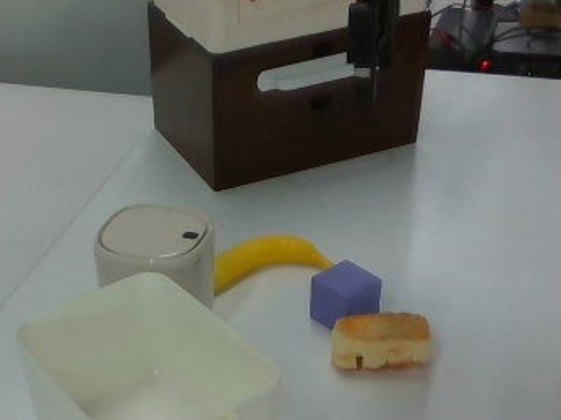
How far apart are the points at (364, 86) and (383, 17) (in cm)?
7.2
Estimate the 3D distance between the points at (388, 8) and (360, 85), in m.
0.080
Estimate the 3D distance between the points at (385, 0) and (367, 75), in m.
0.077
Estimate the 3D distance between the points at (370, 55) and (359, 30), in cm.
2.8
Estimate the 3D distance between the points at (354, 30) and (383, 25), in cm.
4.4
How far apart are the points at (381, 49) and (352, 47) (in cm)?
12.4
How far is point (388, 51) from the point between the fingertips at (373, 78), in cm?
4.6
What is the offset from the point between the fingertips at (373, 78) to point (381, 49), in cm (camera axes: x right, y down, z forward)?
1.4, -3.8, 2.2
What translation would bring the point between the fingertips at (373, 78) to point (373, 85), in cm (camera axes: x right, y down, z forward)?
-1.1, 1.9, -4.8
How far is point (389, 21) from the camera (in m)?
1.089
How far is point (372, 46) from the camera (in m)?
1.005
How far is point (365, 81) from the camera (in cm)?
104.4
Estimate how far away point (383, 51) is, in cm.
111.9
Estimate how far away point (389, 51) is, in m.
1.117
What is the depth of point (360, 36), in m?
1.003
